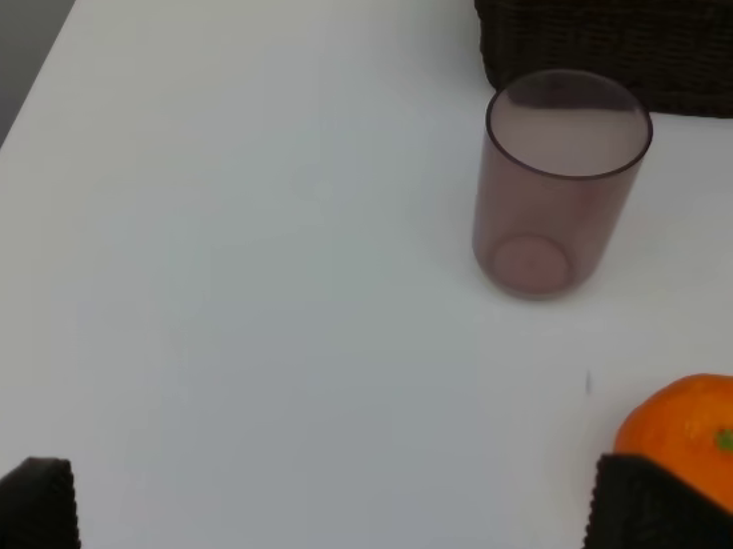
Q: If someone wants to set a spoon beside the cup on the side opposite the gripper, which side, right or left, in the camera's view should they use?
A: Right
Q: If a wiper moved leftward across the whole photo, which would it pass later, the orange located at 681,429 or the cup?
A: The cup
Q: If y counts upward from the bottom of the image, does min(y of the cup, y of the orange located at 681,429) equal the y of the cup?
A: No
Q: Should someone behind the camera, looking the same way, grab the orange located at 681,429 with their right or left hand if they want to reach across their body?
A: Left
